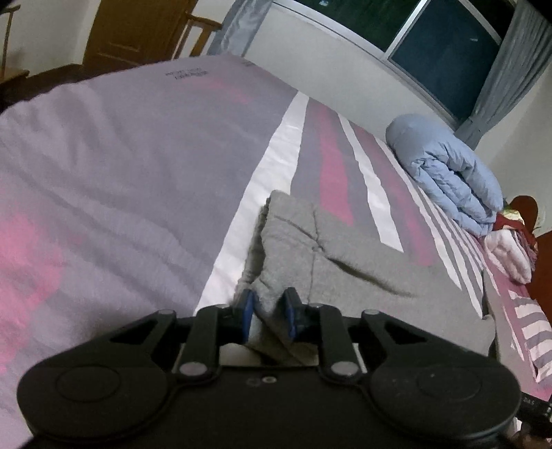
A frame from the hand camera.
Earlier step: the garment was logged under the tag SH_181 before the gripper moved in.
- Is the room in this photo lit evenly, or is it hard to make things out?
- The room is softly and fairly evenly lit, so most things are easy to make out.
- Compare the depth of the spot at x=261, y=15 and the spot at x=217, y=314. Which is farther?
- the spot at x=261, y=15
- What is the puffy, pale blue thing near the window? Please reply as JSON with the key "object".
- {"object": "folded duvet or puffy jacket"}
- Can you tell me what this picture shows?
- A black gripper is held over a crumpled grey garment on a bed with a striped cover, with a window and curtains behind.
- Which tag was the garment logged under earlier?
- It was SH_181.
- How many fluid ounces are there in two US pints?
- Two US pints make 32 US fluid ounces.
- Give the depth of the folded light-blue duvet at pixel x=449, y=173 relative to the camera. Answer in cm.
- ~76.1 centimeters
